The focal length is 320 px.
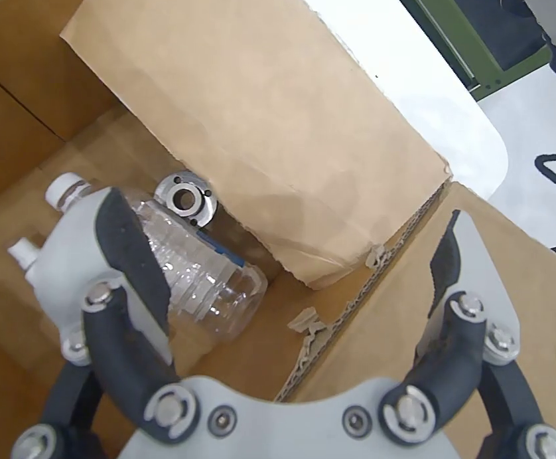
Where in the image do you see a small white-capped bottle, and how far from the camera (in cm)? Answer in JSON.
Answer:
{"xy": [19, 248], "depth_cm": 24.6}

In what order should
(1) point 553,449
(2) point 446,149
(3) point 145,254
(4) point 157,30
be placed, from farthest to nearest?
1. (2) point 446,149
2. (4) point 157,30
3. (3) point 145,254
4. (1) point 553,449

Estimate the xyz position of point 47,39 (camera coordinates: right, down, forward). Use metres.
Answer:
(-0.140, -0.113, 0.179)

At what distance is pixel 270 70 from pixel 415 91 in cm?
29.1

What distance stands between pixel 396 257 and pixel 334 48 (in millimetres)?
125

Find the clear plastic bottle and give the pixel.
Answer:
(204, 271)

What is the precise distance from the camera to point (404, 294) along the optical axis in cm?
16.7

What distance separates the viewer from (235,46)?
170 millimetres

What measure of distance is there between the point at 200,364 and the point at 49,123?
0.232 metres

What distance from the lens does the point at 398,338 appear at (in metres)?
0.160

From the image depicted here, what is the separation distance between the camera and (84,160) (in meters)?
0.279

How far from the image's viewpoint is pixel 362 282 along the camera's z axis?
17.6 cm

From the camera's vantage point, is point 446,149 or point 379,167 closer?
point 379,167

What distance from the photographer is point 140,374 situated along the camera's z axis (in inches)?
2.66

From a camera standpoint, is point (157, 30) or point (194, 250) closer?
point (157, 30)

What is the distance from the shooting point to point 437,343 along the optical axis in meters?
0.078

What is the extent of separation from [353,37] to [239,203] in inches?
12.06

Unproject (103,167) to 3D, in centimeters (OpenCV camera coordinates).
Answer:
(-15.6, -5.6, 28.3)

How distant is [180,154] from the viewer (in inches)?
7.17
